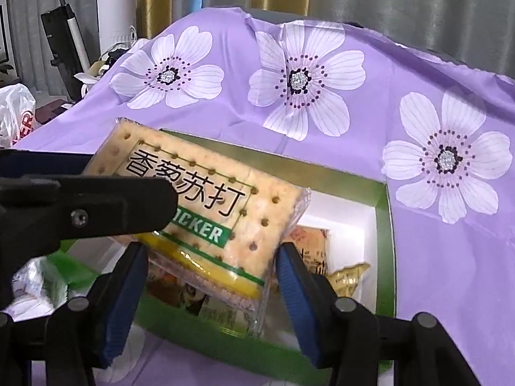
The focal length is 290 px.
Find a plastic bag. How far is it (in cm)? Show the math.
Pixel: (235, 212)
Edges: (161, 267), (212, 151)
Apparent size = sqrt((212 - 161)**2 + (267 - 151)**2) = 127 px
Physical size ~ 5.6 cm
Depth = focal length * physical size / apparent size = 290 * 5.6 / 127 = 12.8 cm
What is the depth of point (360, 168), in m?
0.42
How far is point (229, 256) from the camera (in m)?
0.11
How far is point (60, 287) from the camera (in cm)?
22.3
